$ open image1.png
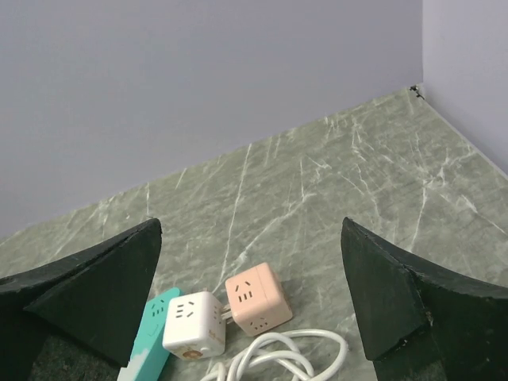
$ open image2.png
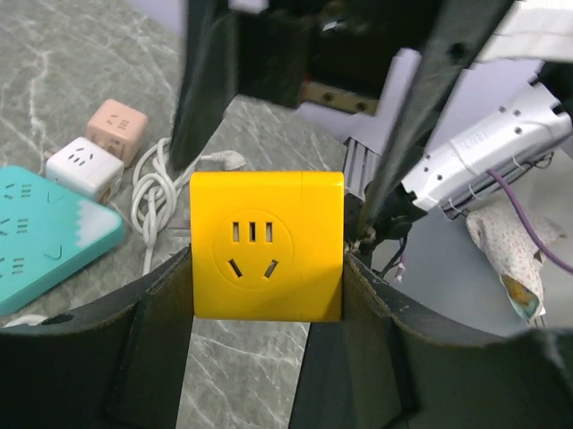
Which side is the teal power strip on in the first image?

left

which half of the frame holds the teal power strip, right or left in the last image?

left

